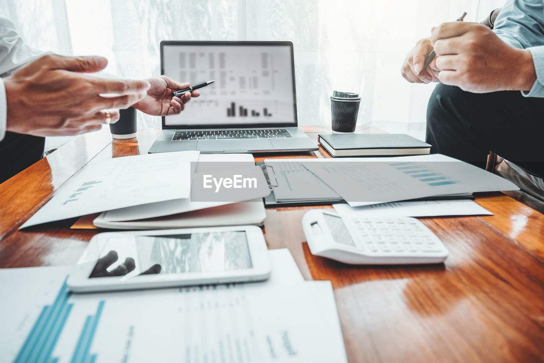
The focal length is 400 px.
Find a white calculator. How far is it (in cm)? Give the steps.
Position in the image: (371, 240)
Endpoints: (304, 231), (447, 250)
Apparent size = √((447 − 304)² + (250 − 231)²) = 144 px
Real size ≈ 14.9 cm
Depth = focal length × real size ÷ apparent size = 400 × 14.9 ÷ 144 = 41.4 cm
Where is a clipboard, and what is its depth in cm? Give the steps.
Position in the image: (275, 182)
Endpoints: (268, 186), (472, 199)
Apparent size = √((472 − 268)² + (199 − 186)²) = 204 px
Real size ≈ 29.3 cm
Depth = focal length × real size ÷ apparent size = 400 × 29.3 ÷ 204 = 57.5 cm
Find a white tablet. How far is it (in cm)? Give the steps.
Position in the image: (171, 258)
Endpoints: (75, 268), (267, 250)
Apparent size = √((267 − 75)² + (268 − 250)²) = 193 px
Real size ≈ 18.7 cm
Depth = focal length × real size ÷ apparent size = 400 × 18.7 ÷ 193 = 38.8 cm
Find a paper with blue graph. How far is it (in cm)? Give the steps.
Position in the image: (403, 178)
Endpoints: (304, 165), (518, 188)
Apparent size = √((518 − 304)² + (188 − 165)²) = 215 px
Real size ≈ 32.0 cm
Depth = focal length × real size ÷ apparent size = 400 × 32.0 ÷ 215 = 59.5 cm
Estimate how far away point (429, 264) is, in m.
0.411
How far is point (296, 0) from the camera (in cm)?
133.6
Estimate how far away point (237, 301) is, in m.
0.346
